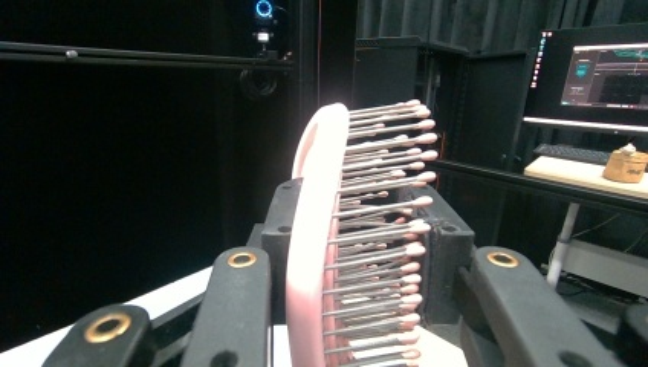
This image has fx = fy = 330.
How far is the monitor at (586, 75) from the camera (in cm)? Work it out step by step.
True span ≈ 35.2 cm
Edges: (586, 28), (586, 129)
Span in the image = 129 - 28 = 101 px
Distance from the camera = focal length · true span / span in the image = 330 · 35.2 / 101 = 115.0 cm
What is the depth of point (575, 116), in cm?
122.8
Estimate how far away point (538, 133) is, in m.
1.564
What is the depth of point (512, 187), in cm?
91.2
